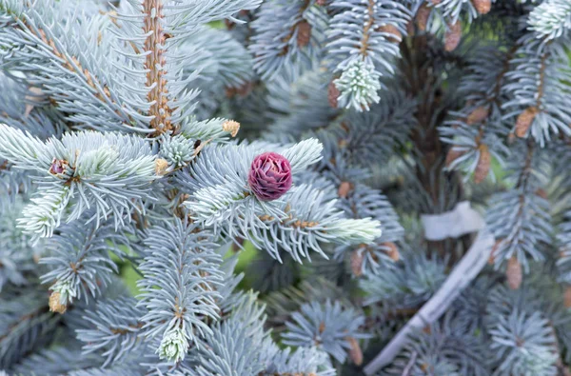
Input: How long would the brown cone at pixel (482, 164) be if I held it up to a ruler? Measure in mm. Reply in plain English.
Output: The physical length of the brown cone at pixel (482, 164) comes to roughly 27 millimetres.
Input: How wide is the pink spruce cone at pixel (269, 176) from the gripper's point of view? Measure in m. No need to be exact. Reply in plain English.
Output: The breadth of the pink spruce cone at pixel (269, 176) is about 0.02 metres.
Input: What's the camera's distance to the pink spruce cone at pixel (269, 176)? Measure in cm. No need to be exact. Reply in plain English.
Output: From the viewpoint of this photo, the pink spruce cone at pixel (269, 176) is 46 centimetres away.
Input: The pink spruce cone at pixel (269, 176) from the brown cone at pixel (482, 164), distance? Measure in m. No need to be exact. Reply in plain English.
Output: Straight-line distance, the pink spruce cone at pixel (269, 176) to the brown cone at pixel (482, 164): 0.22 metres.
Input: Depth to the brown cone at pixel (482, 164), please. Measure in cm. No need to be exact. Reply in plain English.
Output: The camera is separated from the brown cone at pixel (482, 164) by 63 centimetres.
